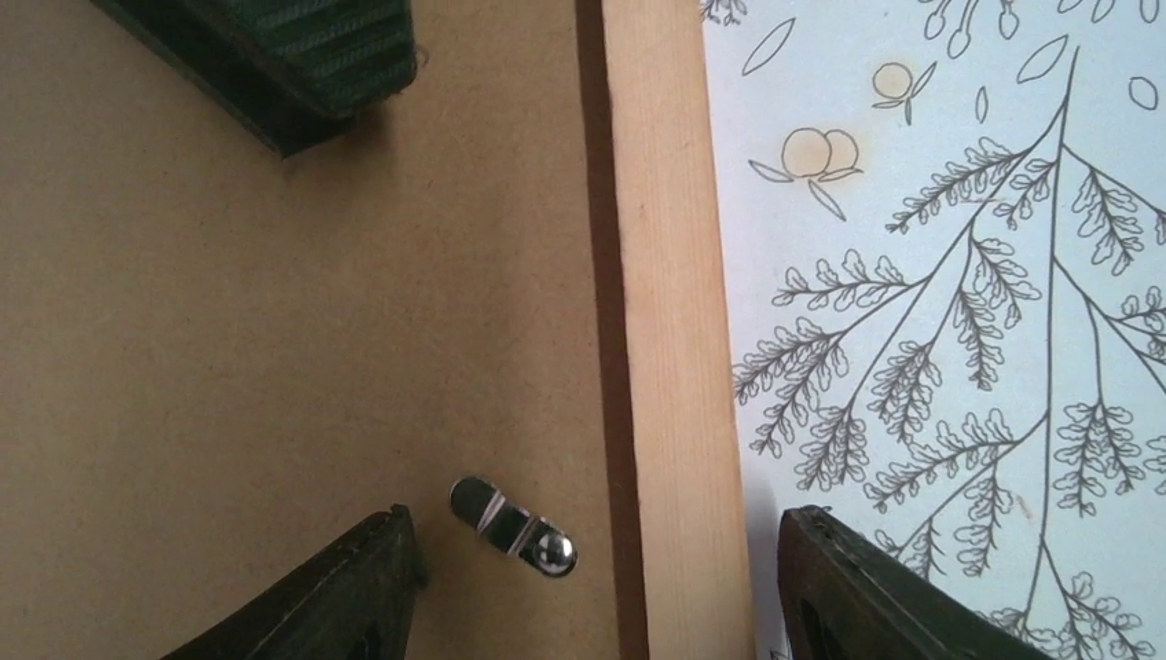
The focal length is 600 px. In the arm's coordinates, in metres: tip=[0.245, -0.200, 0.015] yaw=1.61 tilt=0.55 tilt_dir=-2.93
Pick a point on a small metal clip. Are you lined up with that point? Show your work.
Small metal clip: pixel (520, 532)
Going straight down, the gripper lands at: (596, 543)
Error right in the picture ≈ -0.012 m
Error up in the picture ≈ 0.001 m
Picture right, in the arm's axes = (cos(yaw), sin(yaw)) = (cos(1.61), sin(1.61)) = (-0.039, 0.999)
Picture up, in the arm's axes = (-sin(yaw), cos(yaw)) = (-0.999, -0.039)
Move = error right * picture right + error up * picture up = -0.012 * (-0.039, 0.999) + 0.001 * (-0.999, -0.039) = (-0.001, -0.012) m
Target = tip + move = (0.245, -0.200) + (-0.001, -0.012) = (0.244, -0.212) m
Distance to move = sqrt((-0.001)^2 + (-0.012)^2) = 0.012 m
Lined up (within 0.02 m)? 0.012 < 0.02, so yes
